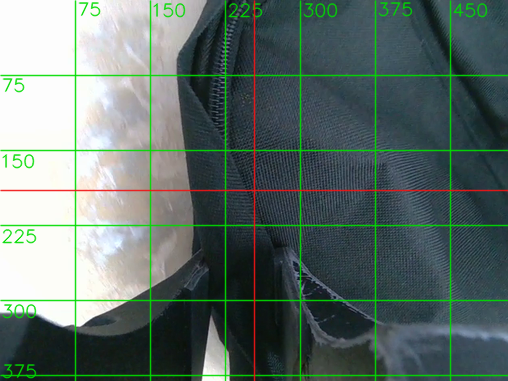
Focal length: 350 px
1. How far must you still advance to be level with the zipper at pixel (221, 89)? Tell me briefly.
Approx. 32 millimetres.
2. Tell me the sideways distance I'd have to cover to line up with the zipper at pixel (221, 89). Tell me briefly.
Approximately 9 millimetres left.
